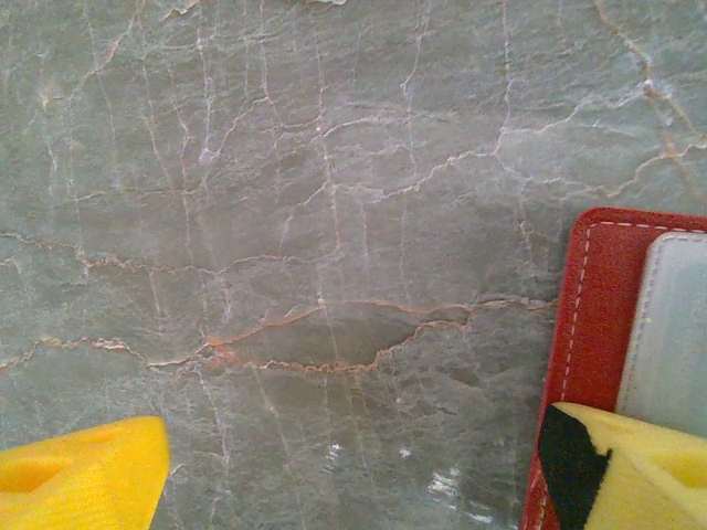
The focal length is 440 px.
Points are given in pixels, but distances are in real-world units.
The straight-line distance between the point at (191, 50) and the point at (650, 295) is 13.1 cm.
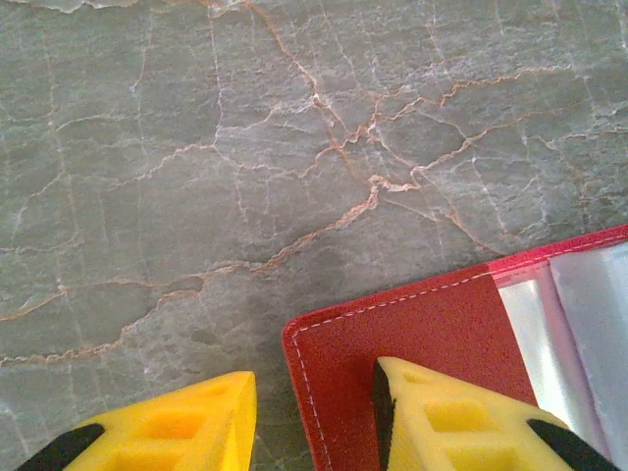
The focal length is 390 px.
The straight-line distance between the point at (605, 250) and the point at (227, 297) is 10.4 cm.
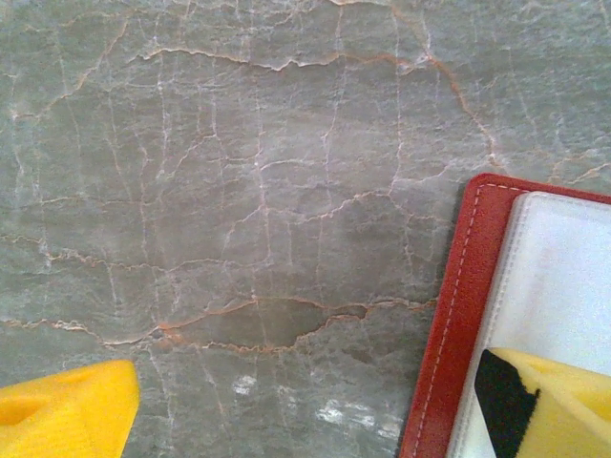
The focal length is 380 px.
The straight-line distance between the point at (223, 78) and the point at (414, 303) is 9.7 cm.
